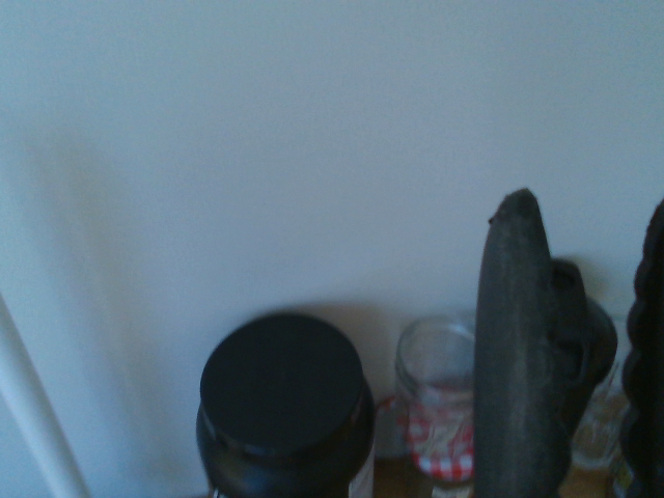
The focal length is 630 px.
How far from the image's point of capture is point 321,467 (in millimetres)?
408

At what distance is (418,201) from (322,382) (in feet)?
0.479

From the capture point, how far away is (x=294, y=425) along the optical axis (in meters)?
0.412

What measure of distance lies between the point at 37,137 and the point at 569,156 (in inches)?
13.92

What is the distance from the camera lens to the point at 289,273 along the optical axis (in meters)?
0.479

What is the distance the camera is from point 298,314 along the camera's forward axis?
479 mm

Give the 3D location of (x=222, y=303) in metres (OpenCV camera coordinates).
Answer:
(-0.086, 0.047, 0.487)

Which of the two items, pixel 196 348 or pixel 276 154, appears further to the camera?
pixel 196 348

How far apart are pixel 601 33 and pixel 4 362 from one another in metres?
0.424

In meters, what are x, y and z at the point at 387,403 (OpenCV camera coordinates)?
(0.050, 0.149, 0.587)

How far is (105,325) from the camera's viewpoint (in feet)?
1.573

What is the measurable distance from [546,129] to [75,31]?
30.3cm

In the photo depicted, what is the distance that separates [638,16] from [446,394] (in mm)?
296

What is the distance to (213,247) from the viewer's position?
45.2 cm

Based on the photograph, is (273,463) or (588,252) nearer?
(273,463)

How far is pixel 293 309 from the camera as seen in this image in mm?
503

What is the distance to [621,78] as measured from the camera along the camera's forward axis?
1.377 ft

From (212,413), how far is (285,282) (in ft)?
0.383

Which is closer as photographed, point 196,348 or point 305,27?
point 305,27

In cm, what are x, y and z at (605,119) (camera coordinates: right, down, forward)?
(18.8, -8.5, 43.9)

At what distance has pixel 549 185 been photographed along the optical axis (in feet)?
1.535
